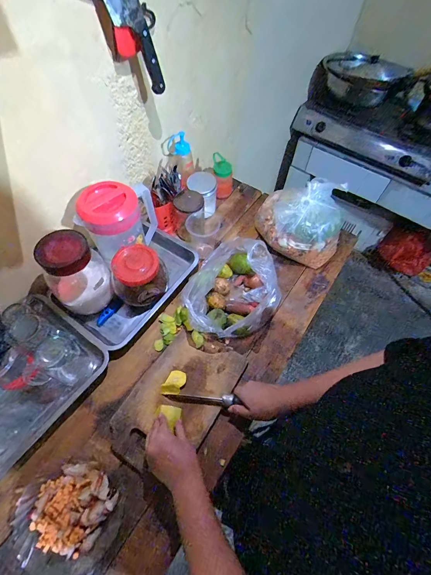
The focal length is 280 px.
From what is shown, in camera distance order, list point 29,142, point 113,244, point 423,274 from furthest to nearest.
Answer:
point 423,274
point 113,244
point 29,142

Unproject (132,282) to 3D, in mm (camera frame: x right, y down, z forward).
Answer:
(-183, -11, 627)

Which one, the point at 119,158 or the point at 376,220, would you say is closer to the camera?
the point at 119,158

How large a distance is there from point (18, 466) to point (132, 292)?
1.348ft

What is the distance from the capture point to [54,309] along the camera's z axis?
2.236 feet

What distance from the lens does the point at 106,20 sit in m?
0.505

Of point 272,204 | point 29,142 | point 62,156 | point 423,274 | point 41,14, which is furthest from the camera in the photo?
point 423,274

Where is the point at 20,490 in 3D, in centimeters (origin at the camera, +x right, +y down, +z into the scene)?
(-36.5, 38.1, 53.1)

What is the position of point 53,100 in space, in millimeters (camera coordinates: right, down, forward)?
(-299, -345, 522)

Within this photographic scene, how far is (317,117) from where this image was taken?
4.711 feet

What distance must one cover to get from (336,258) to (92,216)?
670 millimetres

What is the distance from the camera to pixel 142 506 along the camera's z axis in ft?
1.697

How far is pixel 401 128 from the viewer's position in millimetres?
1465

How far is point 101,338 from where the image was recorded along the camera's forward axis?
26.67 inches

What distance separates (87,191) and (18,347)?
34.9 centimetres

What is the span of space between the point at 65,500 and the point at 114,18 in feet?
2.789

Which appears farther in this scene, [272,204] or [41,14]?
[272,204]

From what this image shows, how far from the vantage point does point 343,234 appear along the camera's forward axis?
89.5cm

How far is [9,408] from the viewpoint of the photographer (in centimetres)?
59.5

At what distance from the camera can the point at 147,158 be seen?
0.807 meters

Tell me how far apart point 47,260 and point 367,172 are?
1.439 meters

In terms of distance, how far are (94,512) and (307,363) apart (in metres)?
1.194

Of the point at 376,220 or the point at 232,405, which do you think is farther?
the point at 376,220
